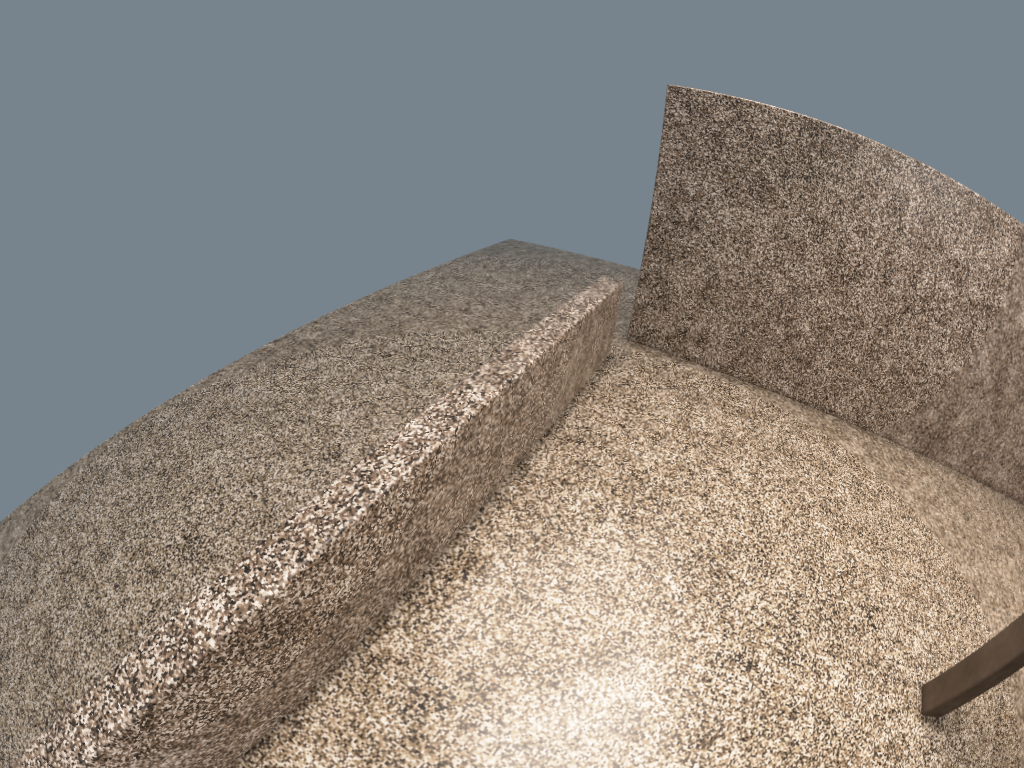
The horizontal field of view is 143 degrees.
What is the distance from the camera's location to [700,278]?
5.223 ft

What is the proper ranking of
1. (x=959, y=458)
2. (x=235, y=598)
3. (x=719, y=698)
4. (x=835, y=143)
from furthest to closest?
(x=959, y=458)
(x=835, y=143)
(x=719, y=698)
(x=235, y=598)

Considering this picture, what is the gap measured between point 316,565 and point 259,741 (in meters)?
0.480

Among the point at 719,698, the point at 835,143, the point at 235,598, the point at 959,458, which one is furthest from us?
the point at 959,458

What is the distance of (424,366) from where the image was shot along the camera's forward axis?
1637 mm

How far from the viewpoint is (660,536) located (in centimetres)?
101.0

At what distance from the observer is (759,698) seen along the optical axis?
60.6cm

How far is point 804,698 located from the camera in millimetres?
577

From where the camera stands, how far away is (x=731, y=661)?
2.285 feet

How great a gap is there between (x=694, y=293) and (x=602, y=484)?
3.246ft

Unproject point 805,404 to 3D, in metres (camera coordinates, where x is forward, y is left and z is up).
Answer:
(1.556, -1.354, -0.095)

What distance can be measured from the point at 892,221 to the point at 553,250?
2.454m

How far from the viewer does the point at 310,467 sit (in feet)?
3.734

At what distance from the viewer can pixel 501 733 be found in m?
0.591

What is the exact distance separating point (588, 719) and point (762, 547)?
0.692m

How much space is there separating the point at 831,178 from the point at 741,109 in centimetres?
43.6

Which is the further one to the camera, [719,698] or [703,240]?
[703,240]

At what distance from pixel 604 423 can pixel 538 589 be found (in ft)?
2.224

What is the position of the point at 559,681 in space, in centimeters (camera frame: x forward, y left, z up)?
(69.0, -9.8, -61.5)

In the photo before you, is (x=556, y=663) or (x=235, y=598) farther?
(x=556, y=663)

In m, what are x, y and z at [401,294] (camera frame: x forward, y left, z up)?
(2.245, 0.630, 0.510)

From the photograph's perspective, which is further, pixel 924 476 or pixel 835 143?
pixel 924 476

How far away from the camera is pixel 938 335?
104.5 cm
